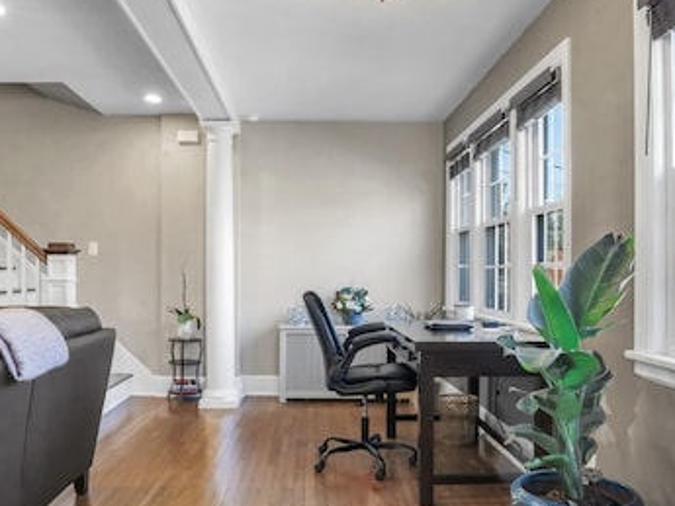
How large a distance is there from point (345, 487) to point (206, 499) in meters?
0.70

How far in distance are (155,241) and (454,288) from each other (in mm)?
2714

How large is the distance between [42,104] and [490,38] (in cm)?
398

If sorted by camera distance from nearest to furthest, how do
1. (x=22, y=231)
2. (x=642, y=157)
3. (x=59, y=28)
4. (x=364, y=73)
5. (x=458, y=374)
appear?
(x=642, y=157), (x=458, y=374), (x=59, y=28), (x=364, y=73), (x=22, y=231)

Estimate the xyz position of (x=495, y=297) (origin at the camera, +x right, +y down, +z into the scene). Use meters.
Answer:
(1.11, 0.32, 3.96)

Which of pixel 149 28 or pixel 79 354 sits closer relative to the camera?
pixel 79 354

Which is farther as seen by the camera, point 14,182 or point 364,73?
point 14,182

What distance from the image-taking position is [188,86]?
12.5ft

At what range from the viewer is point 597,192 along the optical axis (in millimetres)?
2413

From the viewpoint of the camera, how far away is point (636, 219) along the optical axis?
2092 millimetres

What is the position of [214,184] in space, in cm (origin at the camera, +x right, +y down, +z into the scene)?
(-104, -57, 464)

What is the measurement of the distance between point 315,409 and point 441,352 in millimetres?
2139

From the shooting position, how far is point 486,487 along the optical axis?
9.42ft

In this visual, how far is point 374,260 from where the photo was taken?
16.8 feet

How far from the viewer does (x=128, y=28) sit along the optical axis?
330 centimetres

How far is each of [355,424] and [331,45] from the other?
8.52 ft

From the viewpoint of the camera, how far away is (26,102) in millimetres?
5049

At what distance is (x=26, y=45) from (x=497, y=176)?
10.7ft

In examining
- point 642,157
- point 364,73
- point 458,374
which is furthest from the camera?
point 364,73

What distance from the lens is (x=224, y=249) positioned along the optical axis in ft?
15.2

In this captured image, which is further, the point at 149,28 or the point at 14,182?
the point at 14,182

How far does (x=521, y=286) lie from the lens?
132 inches

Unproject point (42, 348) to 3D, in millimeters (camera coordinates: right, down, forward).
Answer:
(-1027, 333, 1896)
